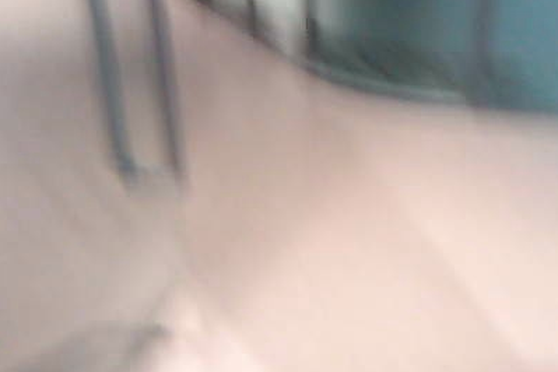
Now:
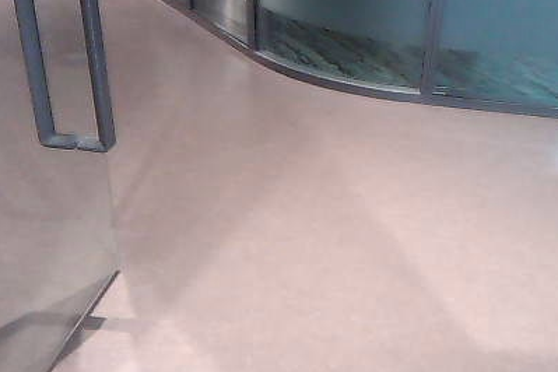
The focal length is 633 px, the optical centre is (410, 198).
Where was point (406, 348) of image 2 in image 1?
[450, 358]
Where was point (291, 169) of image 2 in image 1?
[339, 179]
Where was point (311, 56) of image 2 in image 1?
[358, 66]
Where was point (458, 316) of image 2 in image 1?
[501, 326]
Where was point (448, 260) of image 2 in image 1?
[492, 270]
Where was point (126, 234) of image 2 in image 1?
[185, 244]
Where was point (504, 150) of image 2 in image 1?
[549, 156]
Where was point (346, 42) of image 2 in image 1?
[392, 51]
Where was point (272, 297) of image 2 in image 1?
[321, 306]
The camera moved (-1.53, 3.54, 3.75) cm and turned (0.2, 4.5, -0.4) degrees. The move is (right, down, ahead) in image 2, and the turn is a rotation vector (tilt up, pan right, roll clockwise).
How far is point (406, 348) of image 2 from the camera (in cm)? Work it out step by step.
Match in image 1: (450, 358)
Lens distortion: small
With the camera's turn undone = (450, 358) rotated by (-0.2, -4.5, 0.4) degrees = (399, 360)
Shift in y = 360 - 348 = 12 px
Pixels from centre = 360 - 198 = 162 px
Depth = (focal length × move down - pixels from centre × move ahead) / shift = (633 × 3.54 - 162 × 3.75) / 12 = (2240.82 - 607.5) / 12 = 1633.32 / 12 = 136.1 cm
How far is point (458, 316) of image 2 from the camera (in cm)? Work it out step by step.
Match in image 1: (501, 326)
Lens distortion: small
With the camera's turn undone = (501, 326) rotated by (-0.2, -4.5, 0.4) degrees = (450, 328)
Shift in y = 328 - 316 = 12 px
Pixels from centre = 328 - 198 = 130 px
Depth = (focal length × move down - pixels from centre × move ahead) / shift = (633 × 3.54 - 130 × 3.75) / 12 = (2240.82 - 487.5) / 12 = 1753.32 / 12 = 146.1 cm
